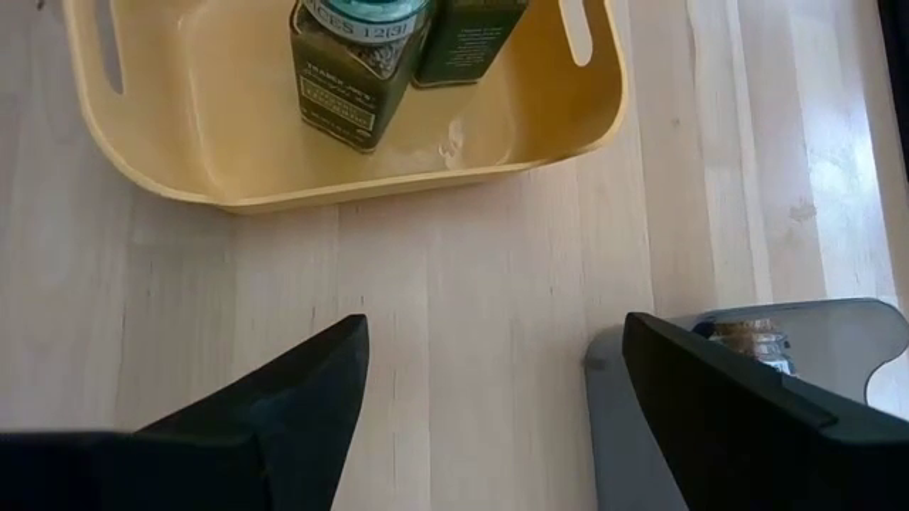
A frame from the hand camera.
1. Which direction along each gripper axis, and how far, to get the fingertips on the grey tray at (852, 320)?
The gripper should go 181 mm right, 49 mm down and 98 mm forward.
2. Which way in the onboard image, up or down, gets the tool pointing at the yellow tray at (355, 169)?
Nudge it up.
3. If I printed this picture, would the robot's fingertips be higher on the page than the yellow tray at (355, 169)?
No.
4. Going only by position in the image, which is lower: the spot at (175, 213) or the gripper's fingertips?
The gripper's fingertips are lower in the image.
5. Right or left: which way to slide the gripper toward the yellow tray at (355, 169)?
It's left for the yellow tray at (355, 169).
